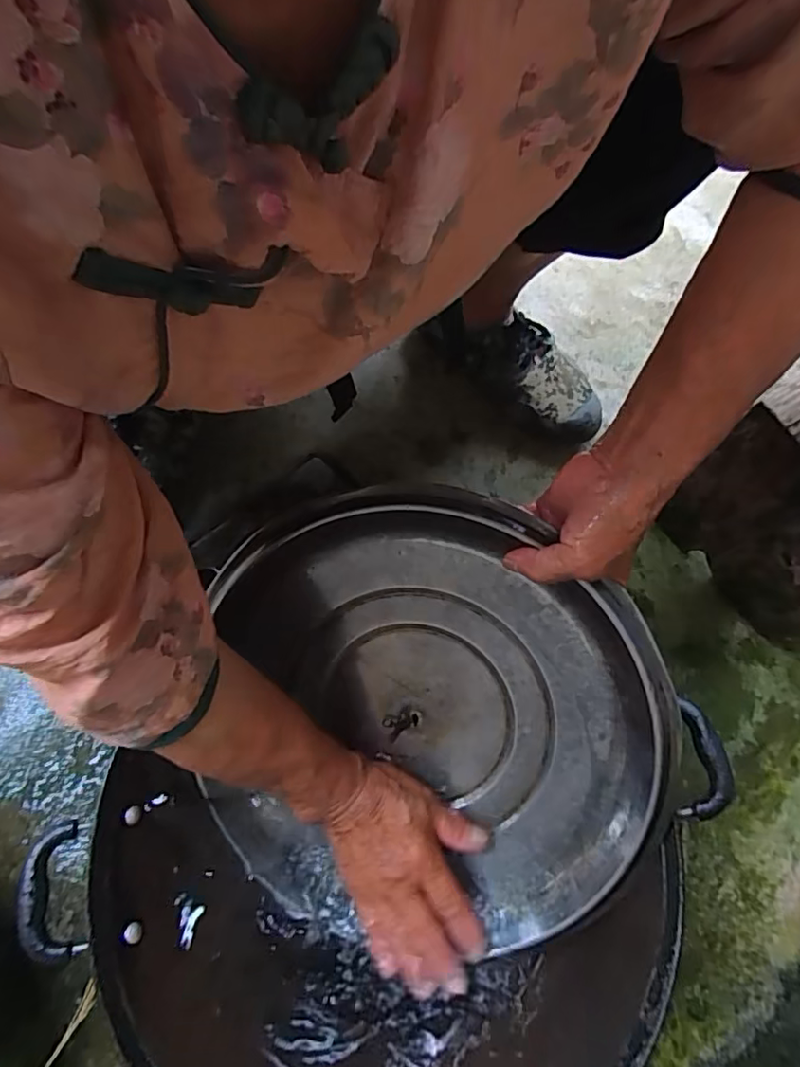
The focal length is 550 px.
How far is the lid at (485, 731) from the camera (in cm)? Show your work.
Opposite edges: (198, 779), (670, 779)
Actual span ≈ 34.7 cm
Span in pixels = 670 - 198 = 472 px
Distance from the camera = focal length × actual span / span in pixels = 550 × 34.7 / 472 = 40.4 cm
